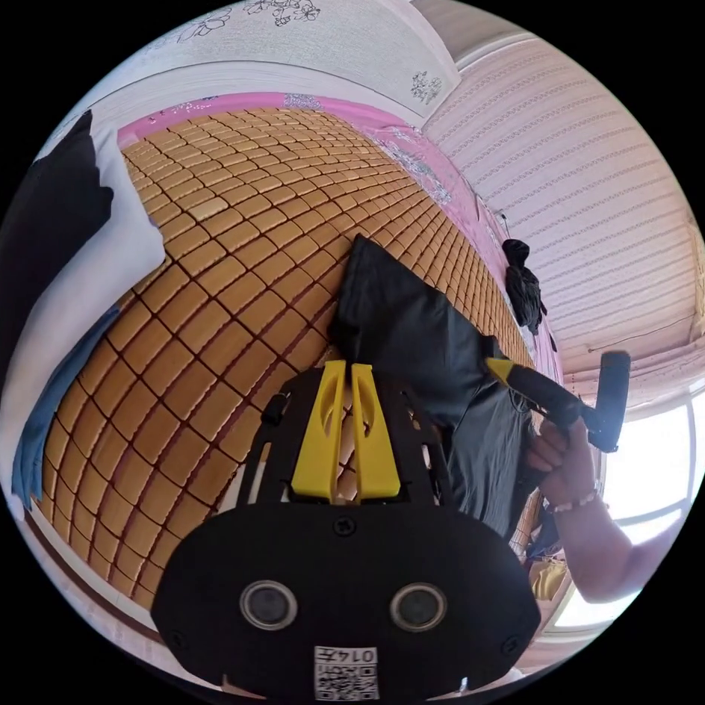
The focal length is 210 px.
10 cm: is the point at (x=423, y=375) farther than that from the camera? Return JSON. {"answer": true}
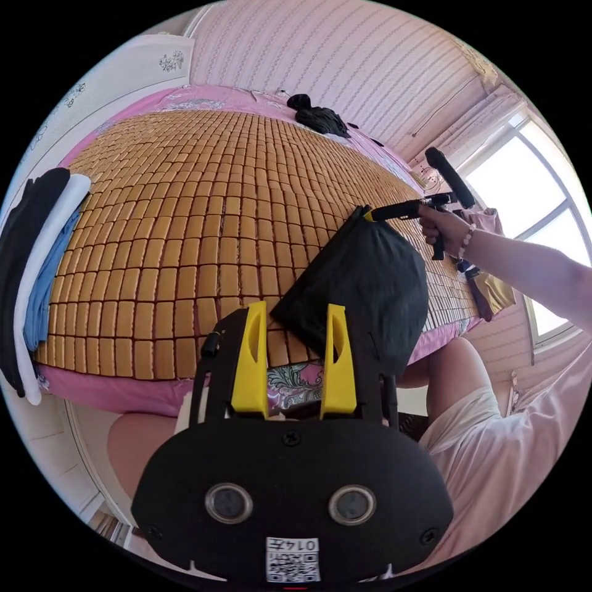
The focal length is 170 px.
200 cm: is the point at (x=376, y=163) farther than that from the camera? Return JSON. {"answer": false}
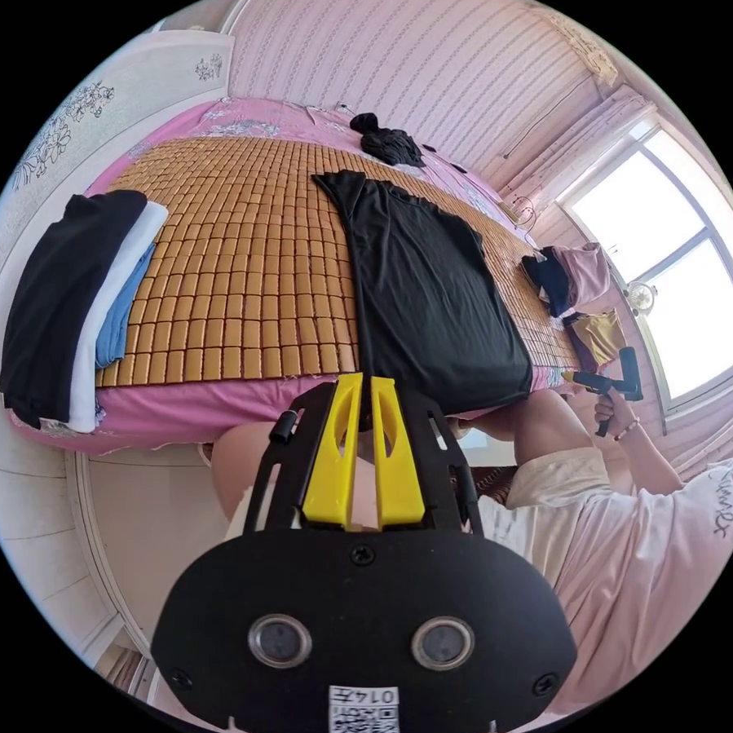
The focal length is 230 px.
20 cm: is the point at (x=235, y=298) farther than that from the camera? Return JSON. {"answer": true}
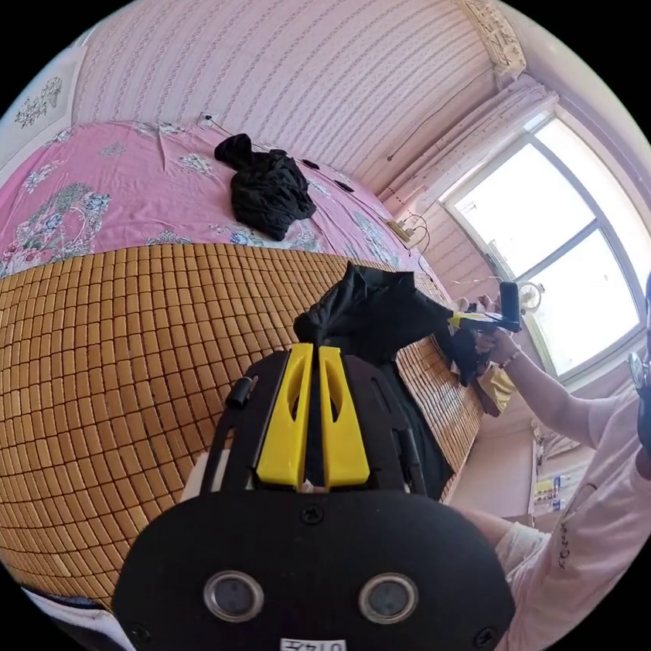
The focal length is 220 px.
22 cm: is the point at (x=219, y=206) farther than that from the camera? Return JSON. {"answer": true}
